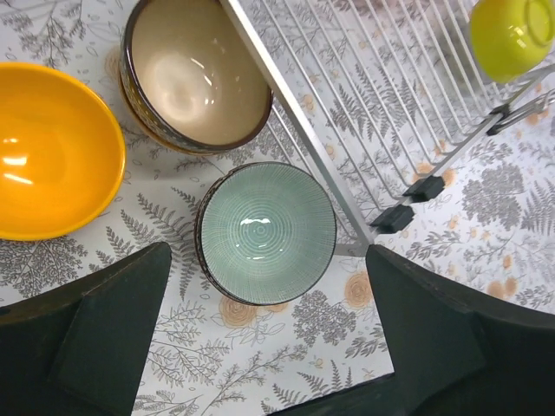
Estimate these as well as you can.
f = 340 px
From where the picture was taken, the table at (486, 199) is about 19.6 inches away.
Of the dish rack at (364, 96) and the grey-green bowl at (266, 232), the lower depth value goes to the grey-green bowl.
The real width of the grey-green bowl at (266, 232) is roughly 4.5 inches.
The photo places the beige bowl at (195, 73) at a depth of 10.8 inches.
